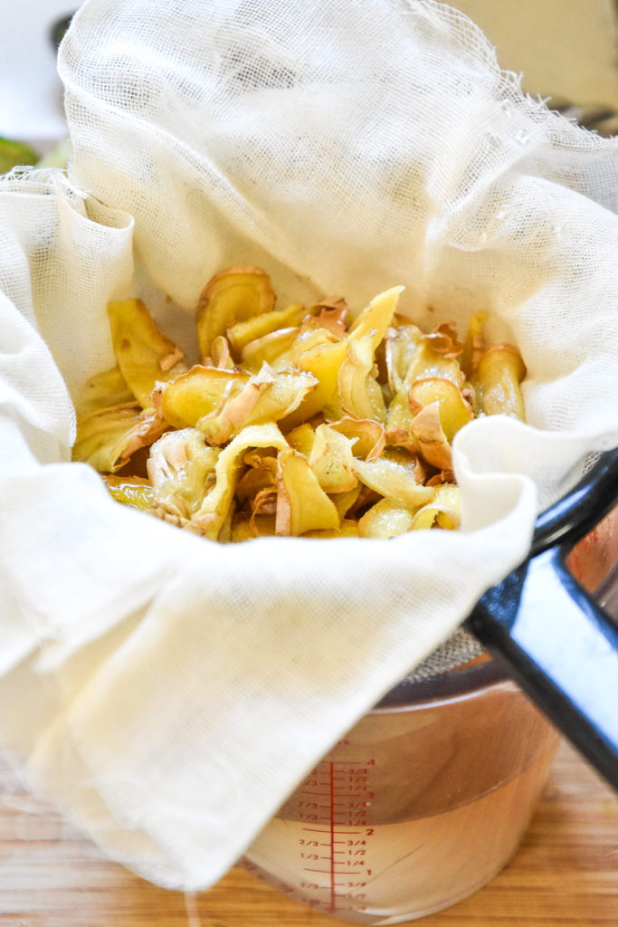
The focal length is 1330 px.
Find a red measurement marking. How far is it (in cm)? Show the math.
Position in the image: (332, 837)
Endpoints: (332, 763), (334, 910)
Apparent size = √((334 − 332)² + (910 − 763)²) = 147 px
Actual size ≈ 6.7 cm
Depth = focal length × actual size ÷ apparent size = 1330 × 6.7 ÷ 147 = 60.6 cm
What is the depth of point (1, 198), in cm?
67.9
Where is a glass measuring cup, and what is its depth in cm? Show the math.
Position in the image: (413, 801)
Endpoints: (287, 893), (537, 711)
Apparent size = √((537 − 287)² + (893 − 711)²) = 309 px
Actual size ≈ 14.8 cm
Depth = focal length × actual size ÷ apparent size = 1330 × 14.8 ÷ 309 = 63.7 cm
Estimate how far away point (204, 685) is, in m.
0.523
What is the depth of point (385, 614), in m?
0.511
